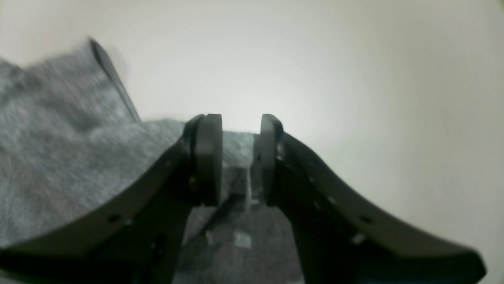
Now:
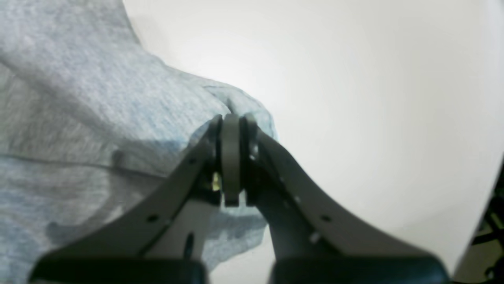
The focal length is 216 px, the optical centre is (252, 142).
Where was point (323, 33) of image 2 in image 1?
[358, 59]
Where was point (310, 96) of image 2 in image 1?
[353, 147]
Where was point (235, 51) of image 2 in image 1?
[238, 109]
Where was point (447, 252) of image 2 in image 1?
out of view
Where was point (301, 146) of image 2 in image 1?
hidden
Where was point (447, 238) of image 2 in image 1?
out of view
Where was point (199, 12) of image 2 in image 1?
[191, 74]
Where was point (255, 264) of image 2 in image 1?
out of view
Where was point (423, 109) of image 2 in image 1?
out of view
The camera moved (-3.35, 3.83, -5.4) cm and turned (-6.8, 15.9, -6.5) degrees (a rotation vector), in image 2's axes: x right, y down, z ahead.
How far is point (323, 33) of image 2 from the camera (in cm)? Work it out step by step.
Same point in image 1: (358, 59)
Lens distortion: small
With the camera's turn undone = (358, 59) rotated by (6.8, -15.9, 6.5) degrees = (304, 47)
Shift in x = 304 - 323 = -19 px
Pixels from centre = 304 - 252 = 52 px
Depth = (focal length * move right - pixels from centre * move ahead) / shift = (216 * (-3.35) - 52 * (-5.4)) / (-19) = (-723.6 - (-280.8)) / (-19) = -442.8 / (-19) = 23.3 cm
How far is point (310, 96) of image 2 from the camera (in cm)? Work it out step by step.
Same point in image 1: (353, 147)
Lens distortion: small
With the camera's turn undone = (353, 147) rotated by (6.8, -15.9, 6.5) degrees = (287, 129)
Shift in y = 129 - 96 = 33 px
Pixels from centre = 129 - 142 = -13 px
Depth = (focal length * move down - pixels from centre * move ahead) / shift = (216 * 3.83 - (-13) * (-5.4)) / 33 = (827.28 - 70.2) / 33 = 757.08 / 33 = 22.9 cm
